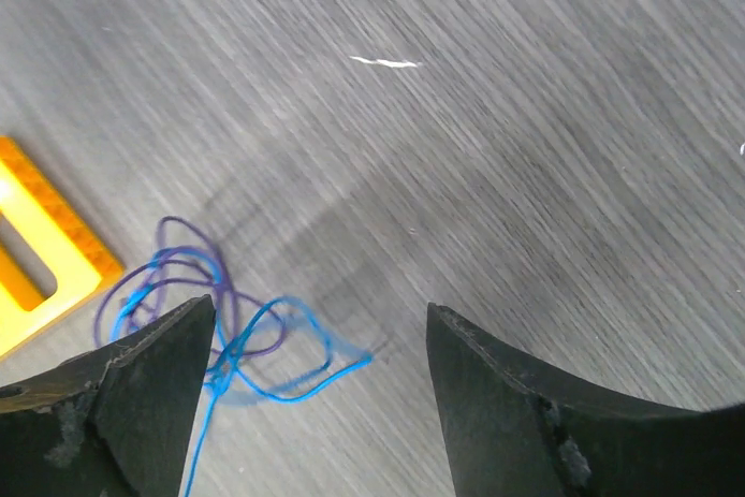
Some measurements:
Would the yellow triangle at (x=6, y=188) remain out ahead of the end effector after it moves 0.2 m forward? Write 1 for yes and 0 for no.
0
Is the gripper more to the left than the yellow triangle at (x=6, y=188) is? Write 1 for yes and 0 for no.
0
